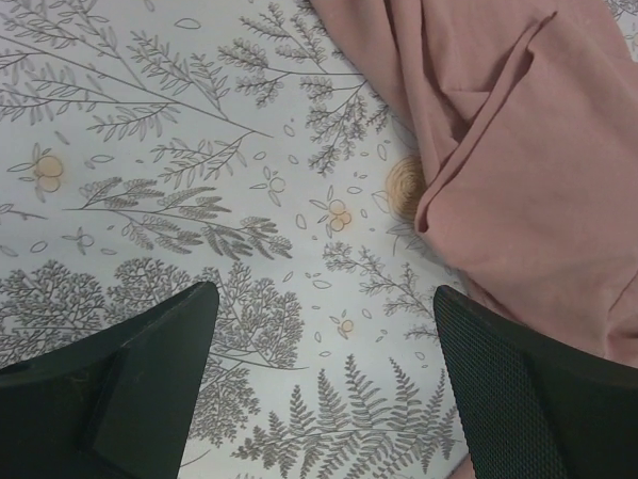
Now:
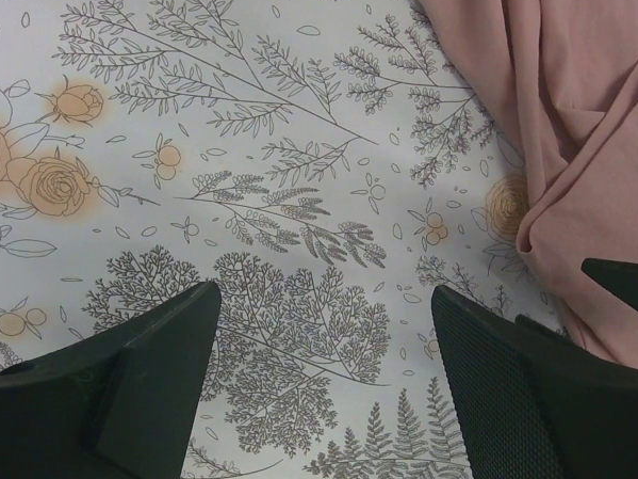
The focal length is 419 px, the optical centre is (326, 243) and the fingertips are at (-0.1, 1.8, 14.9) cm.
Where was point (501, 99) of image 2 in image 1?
[391, 85]
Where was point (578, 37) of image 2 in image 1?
[460, 19]
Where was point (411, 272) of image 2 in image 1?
[318, 259]
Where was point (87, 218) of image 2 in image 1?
out of view
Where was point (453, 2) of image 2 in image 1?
out of view
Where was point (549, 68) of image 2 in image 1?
[433, 53]
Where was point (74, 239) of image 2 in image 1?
out of view
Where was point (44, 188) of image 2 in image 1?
out of view
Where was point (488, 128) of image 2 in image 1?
[383, 112]
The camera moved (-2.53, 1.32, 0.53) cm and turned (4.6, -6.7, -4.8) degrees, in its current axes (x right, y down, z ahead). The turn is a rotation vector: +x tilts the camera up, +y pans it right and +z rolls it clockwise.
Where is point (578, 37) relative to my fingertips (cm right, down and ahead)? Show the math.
Same point in image 1: (460, 19)
Lens distortion: small
With the camera's turn undone = (460, 19) rotated by (-4.6, 6.7, 4.8) degrees = (527, 65)
Shift in x = 527 - 578 = -51 px
Pixels from centre = 527 - 326 = 201 px
Depth = (focal length * move right - pixels from centre * move ahead) / shift = (419 * (-2.53) - 201 * 0.53) / (-51) = (-1060.07 - 106.53) / (-51) = -1166.6 / (-51) = 22.9 cm
Right of the camera ~ 14.0 cm
Down from the camera ~ -11.4 cm
Offset = (right, down, depth) - fingertips = (14.0, -11.4, 22.9) - (-0.1, 1.8, 14.9) = (14.1, -13.2, 8.0) cm
Between the fingers? no
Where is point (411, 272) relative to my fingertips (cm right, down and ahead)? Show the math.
Same point in image 1: (318, 259)
Lens distortion: small
With the camera's turn undone = (318, 259) rotated by (-4.6, 6.7, 4.8) degrees = (364, 294)
Shift in x = 364 - 411 = -47 px
Pixels from centre = 364 - 326 = 38 px
Depth = (focal length * move right - pixels from centre * move ahead) / shift = (419 * (-2.53) - 38 * 0.53) / (-47) = (-1060.07 - 20.14) / (-47) = -1080.21 / (-47) = 23.0 cm
Right of the camera = (x - centre x) * depth / focal length = (411 - 326) * 23.0 / 419 = 4.7 cm
Down from the camera = (y - centre y) * depth / focal length = (272 - 243) * 23.0 / 419 = 1.6 cm
Offset = (right, down, depth) - fingertips = (4.7, 1.6, 23.0) - (-0.1, 1.8, 14.9) = (4.8, -0.2, 8.1) cm
Between the fingers? no
